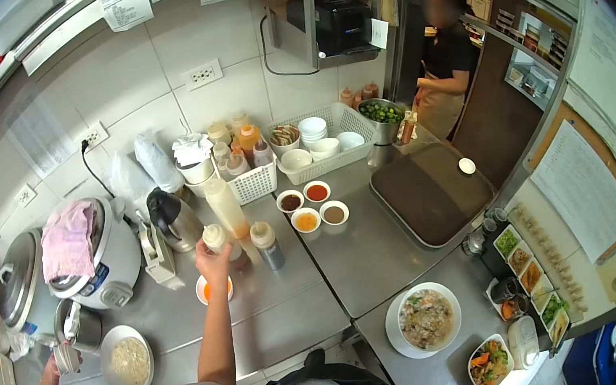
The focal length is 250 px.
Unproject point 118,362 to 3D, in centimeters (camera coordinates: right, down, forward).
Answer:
(-53.7, 46.2, 41.2)

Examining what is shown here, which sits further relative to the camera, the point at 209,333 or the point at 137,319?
the point at 137,319

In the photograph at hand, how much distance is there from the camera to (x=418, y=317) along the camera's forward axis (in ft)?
1.646

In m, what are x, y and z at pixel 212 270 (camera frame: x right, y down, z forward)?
(-0.209, 0.166, 0.489)

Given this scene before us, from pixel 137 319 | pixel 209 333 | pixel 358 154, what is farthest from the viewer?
pixel 358 154

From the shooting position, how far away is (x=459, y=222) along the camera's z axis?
723 millimetres

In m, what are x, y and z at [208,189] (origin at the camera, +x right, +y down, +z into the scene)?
(-0.253, -0.013, 0.594)

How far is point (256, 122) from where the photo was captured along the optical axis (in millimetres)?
862

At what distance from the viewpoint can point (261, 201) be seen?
83.4 cm

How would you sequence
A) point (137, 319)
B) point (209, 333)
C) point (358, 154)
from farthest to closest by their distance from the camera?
point (358, 154) > point (137, 319) > point (209, 333)

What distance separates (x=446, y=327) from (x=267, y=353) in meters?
0.471

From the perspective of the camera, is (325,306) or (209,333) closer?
(209,333)

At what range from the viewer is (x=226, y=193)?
606mm

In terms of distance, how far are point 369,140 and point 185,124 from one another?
0.653 metres

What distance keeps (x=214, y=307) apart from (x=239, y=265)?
24.0cm

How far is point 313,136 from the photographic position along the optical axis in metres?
0.898

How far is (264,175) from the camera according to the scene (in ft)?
2.484

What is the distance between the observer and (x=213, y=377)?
0.324m

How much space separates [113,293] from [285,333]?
52.5 centimetres

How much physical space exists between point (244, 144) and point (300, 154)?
0.212m

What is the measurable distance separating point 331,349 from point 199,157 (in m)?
1.196

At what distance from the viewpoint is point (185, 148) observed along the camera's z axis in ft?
2.343
